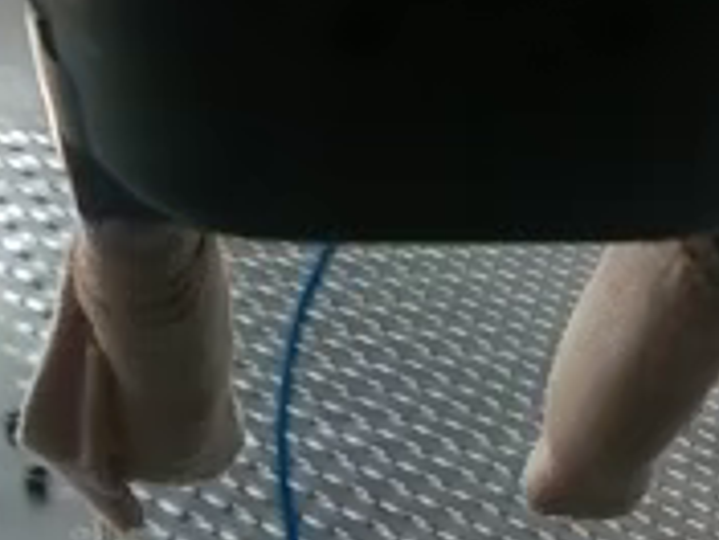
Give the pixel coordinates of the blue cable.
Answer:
(288,509)

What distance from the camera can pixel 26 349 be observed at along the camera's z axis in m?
0.54

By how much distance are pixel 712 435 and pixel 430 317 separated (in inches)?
6.45

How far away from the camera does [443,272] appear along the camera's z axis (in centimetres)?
69.1

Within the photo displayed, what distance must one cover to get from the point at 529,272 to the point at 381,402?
0.17 meters

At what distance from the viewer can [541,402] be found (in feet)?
2.07

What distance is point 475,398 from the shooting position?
0.62 m

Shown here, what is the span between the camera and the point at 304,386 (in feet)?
1.91

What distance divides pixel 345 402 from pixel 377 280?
0.338 ft

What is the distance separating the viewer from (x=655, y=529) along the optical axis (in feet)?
1.94

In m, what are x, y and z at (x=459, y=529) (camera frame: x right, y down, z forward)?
(0.044, 0.115, 0.544)

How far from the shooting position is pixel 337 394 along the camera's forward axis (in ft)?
1.92

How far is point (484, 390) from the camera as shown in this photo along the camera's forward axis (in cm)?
62.5

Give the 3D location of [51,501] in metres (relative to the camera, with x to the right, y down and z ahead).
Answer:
(-0.121, 0.090, 0.478)
